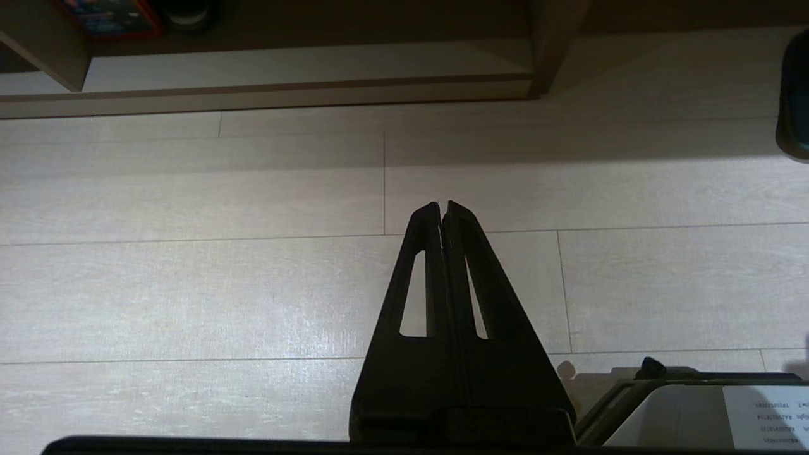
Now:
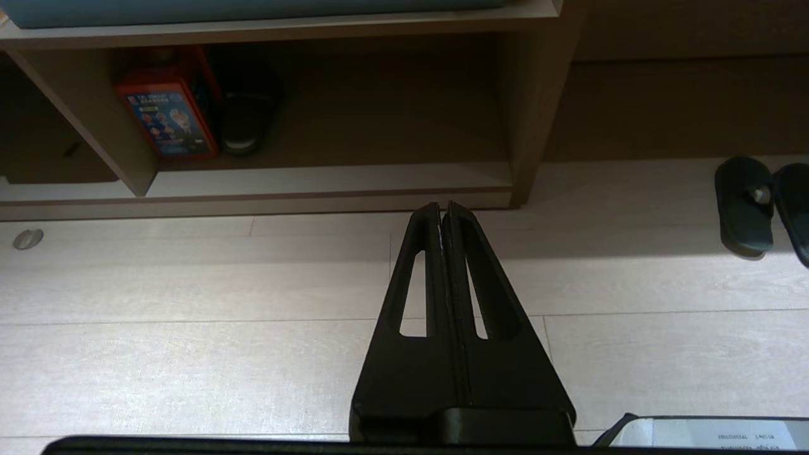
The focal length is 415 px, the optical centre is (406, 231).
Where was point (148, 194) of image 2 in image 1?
[85, 89]
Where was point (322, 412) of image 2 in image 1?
[316, 337]
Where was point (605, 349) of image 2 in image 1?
[623, 268]
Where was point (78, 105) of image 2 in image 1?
out of view
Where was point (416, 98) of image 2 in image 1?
out of view
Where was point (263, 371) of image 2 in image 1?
[250, 294]
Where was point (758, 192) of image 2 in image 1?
out of view
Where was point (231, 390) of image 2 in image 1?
[218, 315]
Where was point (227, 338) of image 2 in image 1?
[208, 259]
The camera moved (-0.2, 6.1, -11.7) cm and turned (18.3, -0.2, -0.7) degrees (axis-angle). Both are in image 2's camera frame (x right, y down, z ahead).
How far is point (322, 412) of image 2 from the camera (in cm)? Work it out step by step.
Match in image 1: (316, 337)
Lens distortion: small
Corrected for the turn = (316, 337) rotated by (-18.3, 0.2, 0.7) degrees = (302, 495)
Parallax in y = 495 - 412 = 83 px
Pixels from centre = 495 - 231 = 264 px
Depth = (focal length * move down - pixels from centre * move ahead) / parallax = (415 * 6.1 - 264 * (-11.7)) / 83 = (2531.5 - (-3088.8)) / 83 = 5620.3 / 83 = 67.7 cm
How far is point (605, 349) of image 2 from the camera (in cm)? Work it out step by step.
Match in image 1: (623, 268)
Lens distortion: small
Corrected for the turn = (623, 268) rotated by (-18.3, 0.2, 0.7) degrees = (642, 414)
Parallax in y = 414 - 349 = 65 px
Pixels from centre = 414 - 231 = 183 px
Depth = (focal length * move down - pixels from centre * move ahead) / parallax = (415 * 6.1 - 183 * (-11.7)) / 65 = (2531.5 - (-2141.1)) / 65 = 4672.6 / 65 = 71.9 cm
